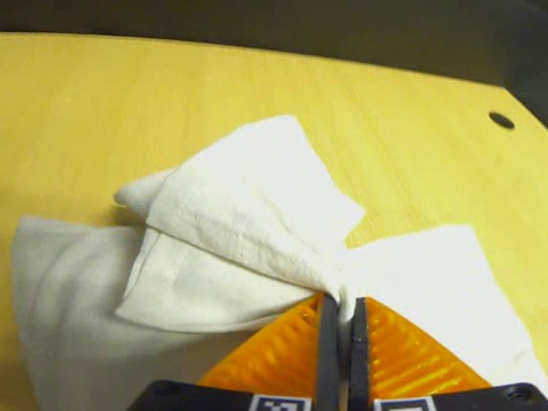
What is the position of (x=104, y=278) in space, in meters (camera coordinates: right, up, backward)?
(-0.100, -0.052, -0.197)

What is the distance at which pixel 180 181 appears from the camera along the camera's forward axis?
159 mm

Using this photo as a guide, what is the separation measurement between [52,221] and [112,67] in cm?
25.0

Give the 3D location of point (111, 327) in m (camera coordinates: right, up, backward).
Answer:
(-0.089, -0.077, -0.175)

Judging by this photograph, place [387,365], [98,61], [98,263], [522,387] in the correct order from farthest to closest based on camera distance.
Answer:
[98,61] > [98,263] > [387,365] > [522,387]

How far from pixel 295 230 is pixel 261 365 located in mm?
70

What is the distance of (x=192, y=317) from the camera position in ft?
0.51

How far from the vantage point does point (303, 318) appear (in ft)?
0.39

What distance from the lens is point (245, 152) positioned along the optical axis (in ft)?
0.55

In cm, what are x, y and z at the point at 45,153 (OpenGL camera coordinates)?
(-20.9, 3.9, -28.6)

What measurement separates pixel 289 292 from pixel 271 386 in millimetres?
59

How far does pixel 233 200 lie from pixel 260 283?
0.134ft

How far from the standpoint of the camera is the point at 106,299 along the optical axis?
0.18 metres

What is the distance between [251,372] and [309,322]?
3.2cm

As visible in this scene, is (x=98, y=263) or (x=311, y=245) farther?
(x=98, y=263)

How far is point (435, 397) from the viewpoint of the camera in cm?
6.7

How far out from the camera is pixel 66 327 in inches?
6.78

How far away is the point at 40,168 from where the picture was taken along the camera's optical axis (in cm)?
27.3

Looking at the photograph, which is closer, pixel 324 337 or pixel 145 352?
pixel 324 337

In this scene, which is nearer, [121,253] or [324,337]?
[324,337]

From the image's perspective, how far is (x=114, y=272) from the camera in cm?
20.2

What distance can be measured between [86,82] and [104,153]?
127 millimetres

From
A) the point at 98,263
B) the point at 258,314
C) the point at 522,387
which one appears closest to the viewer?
the point at 522,387
